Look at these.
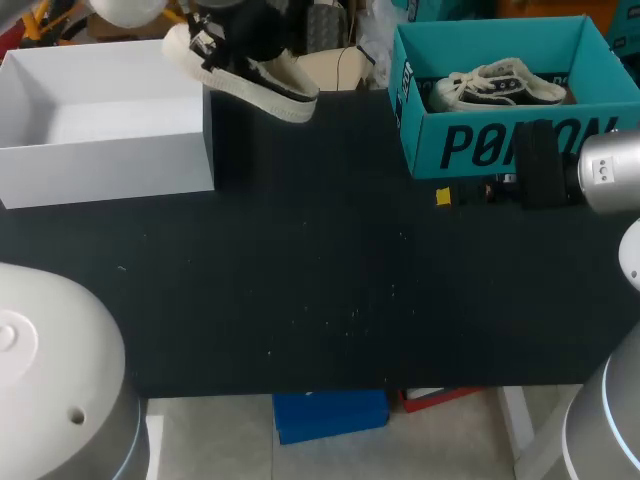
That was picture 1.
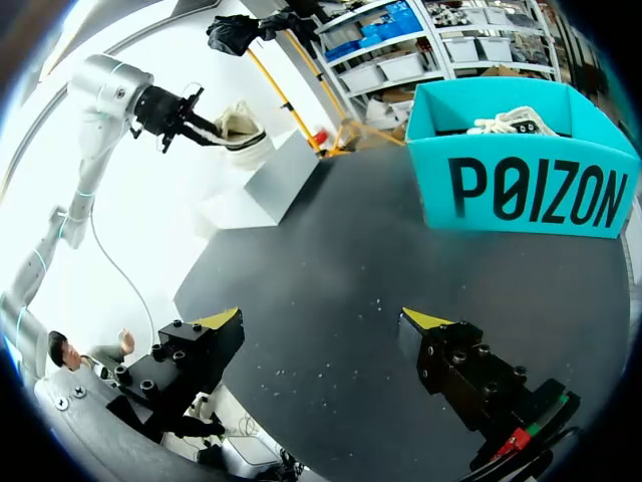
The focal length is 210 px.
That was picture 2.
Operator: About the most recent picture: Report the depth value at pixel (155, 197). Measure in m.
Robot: 1.149 m
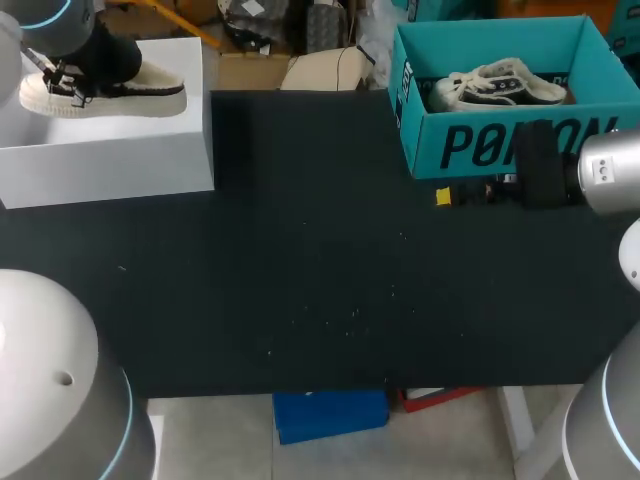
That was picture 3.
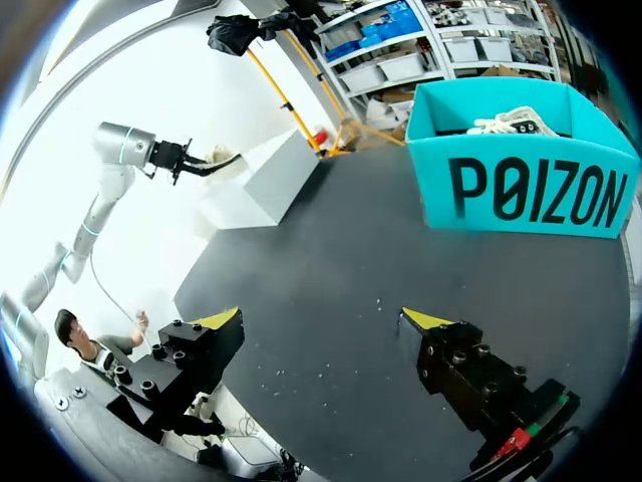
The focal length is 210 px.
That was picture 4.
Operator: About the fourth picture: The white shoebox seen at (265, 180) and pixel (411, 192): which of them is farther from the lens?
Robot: the white shoebox seen at (265, 180)
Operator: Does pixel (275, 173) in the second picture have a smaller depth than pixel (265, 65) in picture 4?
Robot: yes
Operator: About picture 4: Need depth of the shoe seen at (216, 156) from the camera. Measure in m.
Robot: 0.519 m
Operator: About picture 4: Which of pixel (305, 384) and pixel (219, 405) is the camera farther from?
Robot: pixel (219, 405)
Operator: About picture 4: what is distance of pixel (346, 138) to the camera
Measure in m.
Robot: 2.223 m
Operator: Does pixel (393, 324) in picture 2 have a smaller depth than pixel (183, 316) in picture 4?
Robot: yes
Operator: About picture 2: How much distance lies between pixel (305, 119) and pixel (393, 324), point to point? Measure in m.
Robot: 2.259 m
